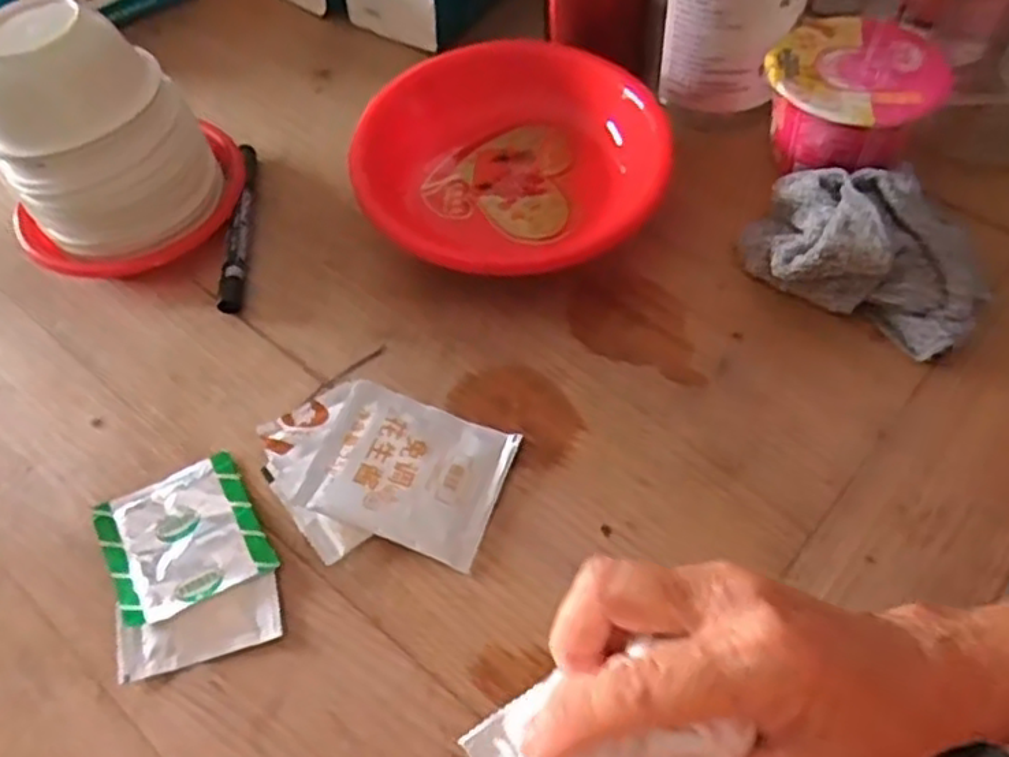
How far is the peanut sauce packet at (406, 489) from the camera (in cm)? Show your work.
Opposite edges: (321, 438), (495, 506)
True size across the view ≈ 9.7 cm
Size in pixels = √((495 - 321)² + (506 - 438)²) = 187 px
Focal length ≈ 840 px
Depth = focal length × true size / size in pixels = 840 × 9.7 / 187 = 43.6 cm
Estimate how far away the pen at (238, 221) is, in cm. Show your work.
Opposite edges: (251, 146), (228, 314)
True size across the view ≈ 10.8 cm
Size in pixels = √((251 - 228)² + (314 - 146)²) = 170 px
Depth = focal length × true size / size in pixels = 840 × 10.8 / 170 = 53.4 cm
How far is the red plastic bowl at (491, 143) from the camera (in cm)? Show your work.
Opposite edges: (347, 158), (672, 156)
True size across the view ≈ 20.4 cm
Size in pixels = √((672 - 347)² + (158 - 156)²) = 325 px
Depth = focal length × true size / size in pixels = 840 × 20.4 / 325 = 52.7 cm
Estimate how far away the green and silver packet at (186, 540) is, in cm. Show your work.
Opposite edges: (108, 572), (254, 508)
True size across the view ≈ 8.1 cm
Size in pixels = √((254 - 108)² + (572 - 508)²) = 159 px
Depth = focal length × true size / size in pixels = 840 × 8.1 / 159 = 42.8 cm
